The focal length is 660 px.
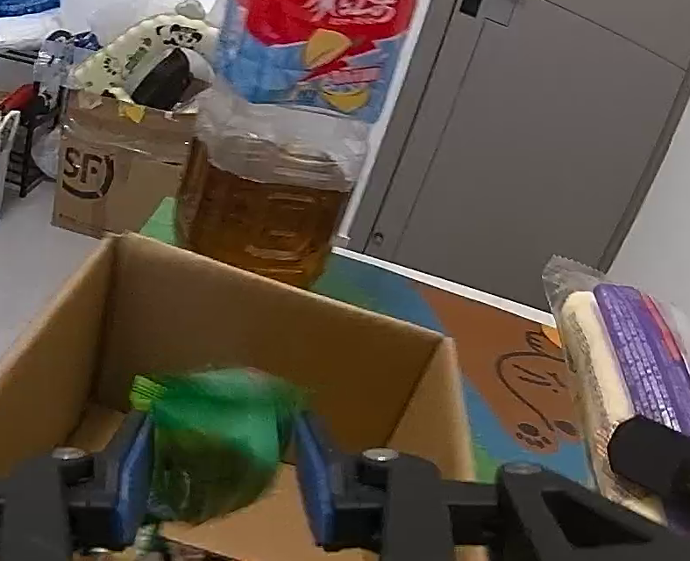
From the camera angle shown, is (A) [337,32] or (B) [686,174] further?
(B) [686,174]

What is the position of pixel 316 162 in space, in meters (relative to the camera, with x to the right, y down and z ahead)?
(-0.016, -0.072, 0.399)

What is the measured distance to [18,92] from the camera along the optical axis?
1.721 m

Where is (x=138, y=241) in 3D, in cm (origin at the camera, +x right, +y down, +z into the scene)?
(-8.6, -1.6, 26.4)

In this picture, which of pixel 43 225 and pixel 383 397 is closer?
pixel 383 397

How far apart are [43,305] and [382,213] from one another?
3.448 ft

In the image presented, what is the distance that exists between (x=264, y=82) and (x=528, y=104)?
1.647m

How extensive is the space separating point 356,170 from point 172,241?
0.139m

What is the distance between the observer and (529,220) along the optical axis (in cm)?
201.6

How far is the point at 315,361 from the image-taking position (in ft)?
0.929

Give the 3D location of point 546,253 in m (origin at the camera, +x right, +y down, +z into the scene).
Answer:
(0.663, -0.085, 2.067)

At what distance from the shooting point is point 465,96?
183.6cm

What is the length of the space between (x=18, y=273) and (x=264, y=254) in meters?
1.321

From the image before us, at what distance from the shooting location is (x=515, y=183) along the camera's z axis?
1961 mm

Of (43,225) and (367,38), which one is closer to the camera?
(367,38)

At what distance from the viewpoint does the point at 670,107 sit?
182.0cm

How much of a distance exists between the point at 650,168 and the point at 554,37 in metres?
0.518

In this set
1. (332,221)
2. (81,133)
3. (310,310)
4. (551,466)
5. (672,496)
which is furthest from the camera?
(81,133)

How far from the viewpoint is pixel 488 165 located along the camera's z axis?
1.934 m

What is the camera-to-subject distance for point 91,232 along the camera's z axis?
170.9cm

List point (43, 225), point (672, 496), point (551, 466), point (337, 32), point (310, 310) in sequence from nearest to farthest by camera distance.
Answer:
point (672, 496)
point (310, 310)
point (337, 32)
point (551, 466)
point (43, 225)

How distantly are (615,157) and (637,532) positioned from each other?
2041 mm

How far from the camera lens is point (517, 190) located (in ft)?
6.460
